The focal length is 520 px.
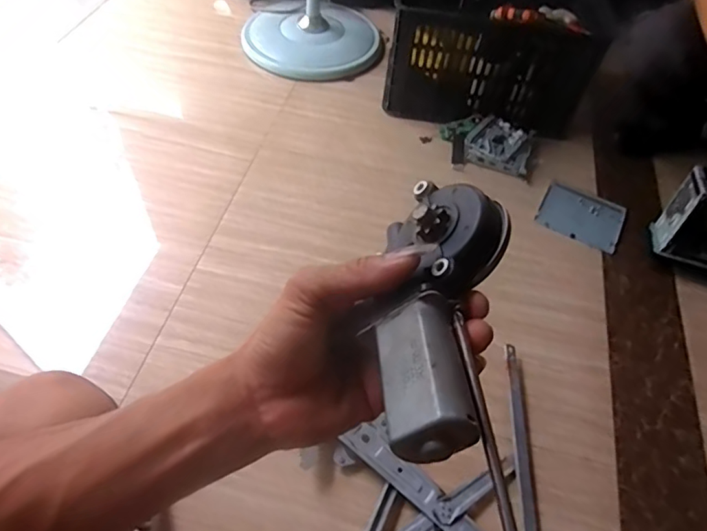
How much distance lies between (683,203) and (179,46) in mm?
1428

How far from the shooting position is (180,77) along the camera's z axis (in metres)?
1.506

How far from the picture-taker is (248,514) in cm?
75.5

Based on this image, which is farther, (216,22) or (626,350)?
(216,22)

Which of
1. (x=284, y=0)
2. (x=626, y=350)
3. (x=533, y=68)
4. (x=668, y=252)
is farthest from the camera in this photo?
(x=284, y=0)

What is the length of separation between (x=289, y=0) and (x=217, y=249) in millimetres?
1015

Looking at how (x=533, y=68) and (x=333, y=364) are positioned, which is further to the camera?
(x=533, y=68)

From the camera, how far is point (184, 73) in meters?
1.525

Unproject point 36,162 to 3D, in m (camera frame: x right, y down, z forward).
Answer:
(-1.003, -0.325, 1.640)

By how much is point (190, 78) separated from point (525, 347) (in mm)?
1190

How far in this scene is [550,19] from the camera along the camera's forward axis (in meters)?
1.173

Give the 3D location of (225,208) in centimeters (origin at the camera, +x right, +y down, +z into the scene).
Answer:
(-28.5, -12.6, 115.6)

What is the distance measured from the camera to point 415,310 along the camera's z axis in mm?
244

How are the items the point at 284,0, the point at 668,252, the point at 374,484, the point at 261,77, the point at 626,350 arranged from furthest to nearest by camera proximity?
the point at 284,0
the point at 261,77
the point at 668,252
the point at 626,350
the point at 374,484

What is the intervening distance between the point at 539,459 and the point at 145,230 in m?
1.628

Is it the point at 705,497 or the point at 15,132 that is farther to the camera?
the point at 15,132

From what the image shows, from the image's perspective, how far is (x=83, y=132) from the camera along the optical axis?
5.477ft

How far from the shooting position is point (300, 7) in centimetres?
161.2

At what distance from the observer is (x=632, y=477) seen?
0.829m

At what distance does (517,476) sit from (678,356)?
0.434 metres

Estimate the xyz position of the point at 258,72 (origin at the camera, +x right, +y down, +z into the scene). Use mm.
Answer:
(-278, -561, 1510)

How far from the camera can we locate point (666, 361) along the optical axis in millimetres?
969

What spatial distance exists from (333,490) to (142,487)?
0.565 metres
